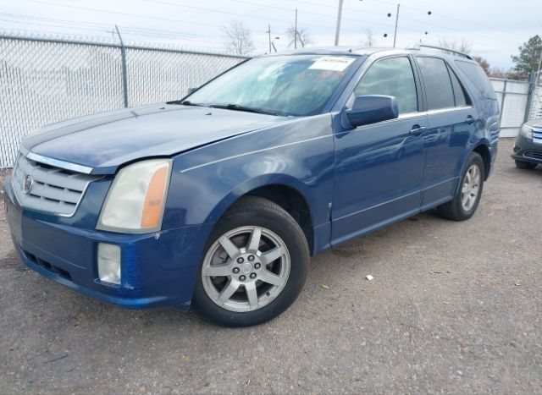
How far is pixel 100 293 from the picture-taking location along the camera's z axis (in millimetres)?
2379

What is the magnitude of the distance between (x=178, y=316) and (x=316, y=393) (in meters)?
1.08

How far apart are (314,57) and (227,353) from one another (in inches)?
95.3

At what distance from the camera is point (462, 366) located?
97.0 inches

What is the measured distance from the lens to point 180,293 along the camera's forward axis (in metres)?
2.46

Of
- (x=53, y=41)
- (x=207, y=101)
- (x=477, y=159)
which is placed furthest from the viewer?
(x=53, y=41)

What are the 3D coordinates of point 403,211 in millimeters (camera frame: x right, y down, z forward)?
(1139, 116, 3943)

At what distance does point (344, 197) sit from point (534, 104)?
1503cm

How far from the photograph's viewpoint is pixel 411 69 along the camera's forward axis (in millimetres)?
4059

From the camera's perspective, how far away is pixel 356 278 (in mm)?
3568

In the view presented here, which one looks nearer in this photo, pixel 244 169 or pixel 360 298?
pixel 244 169

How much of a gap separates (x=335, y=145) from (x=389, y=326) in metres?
1.22

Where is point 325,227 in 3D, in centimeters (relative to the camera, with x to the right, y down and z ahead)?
(38, 21, 316)

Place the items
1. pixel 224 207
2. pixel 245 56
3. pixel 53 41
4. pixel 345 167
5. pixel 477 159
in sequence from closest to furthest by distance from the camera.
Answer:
pixel 224 207 → pixel 345 167 → pixel 477 159 → pixel 53 41 → pixel 245 56

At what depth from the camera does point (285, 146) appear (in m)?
2.80

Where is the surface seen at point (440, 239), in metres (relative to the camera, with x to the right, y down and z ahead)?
(1.67, 0.42, 4.52)

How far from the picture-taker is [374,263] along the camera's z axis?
388 centimetres

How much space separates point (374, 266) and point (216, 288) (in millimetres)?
1613

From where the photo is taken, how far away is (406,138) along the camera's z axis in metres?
3.71

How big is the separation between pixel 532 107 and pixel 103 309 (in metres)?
16.1

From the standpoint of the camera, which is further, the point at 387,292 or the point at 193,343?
the point at 387,292

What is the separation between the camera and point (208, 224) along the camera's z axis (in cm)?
242

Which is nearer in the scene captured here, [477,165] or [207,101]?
[207,101]
